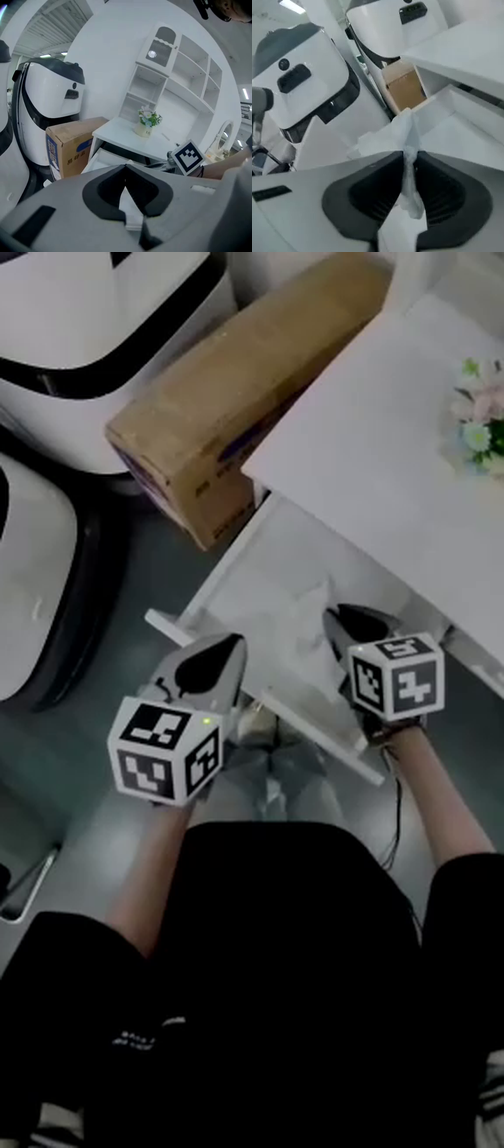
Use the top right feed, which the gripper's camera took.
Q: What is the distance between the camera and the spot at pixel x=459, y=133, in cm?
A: Somewhere near 27cm.
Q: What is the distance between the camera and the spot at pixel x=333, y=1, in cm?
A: Somewhere near 280cm.
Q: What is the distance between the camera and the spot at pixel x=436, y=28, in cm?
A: Somewhere near 52cm.
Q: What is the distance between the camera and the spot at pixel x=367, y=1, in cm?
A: Somewhere near 44cm.
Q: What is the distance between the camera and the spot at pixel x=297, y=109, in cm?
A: Somewhere near 64cm.
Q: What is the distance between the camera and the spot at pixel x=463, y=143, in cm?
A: Somewhere near 25cm.
